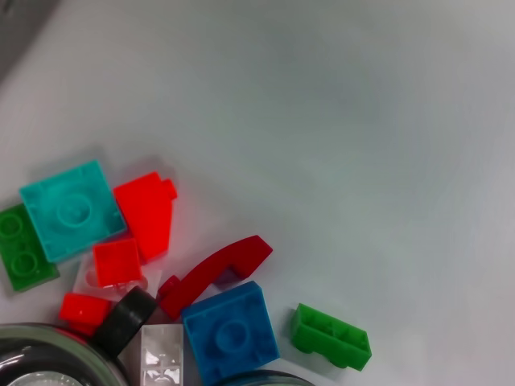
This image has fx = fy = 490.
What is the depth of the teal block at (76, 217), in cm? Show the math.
Physical size ≈ 3.1 cm
Endpoints: (58, 174), (88, 246)
Size in the image = √((88 − 58)² + (246 − 174)²) = 78 px
Depth = focal length × physical size ÷ size in the image = 490 × 3.1 ÷ 78 = 19.5 cm
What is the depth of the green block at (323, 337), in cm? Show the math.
Physical size ≈ 3.3 cm
Endpoints: (291, 323), (370, 357)
Size in the image = √((370 − 291)² + (357 − 323)²) = 86 px
Depth = focal length × physical size ÷ size in the image = 490 × 3.3 ÷ 86 = 18.8 cm
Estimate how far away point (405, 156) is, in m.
0.23
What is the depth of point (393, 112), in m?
0.24
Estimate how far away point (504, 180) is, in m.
0.24
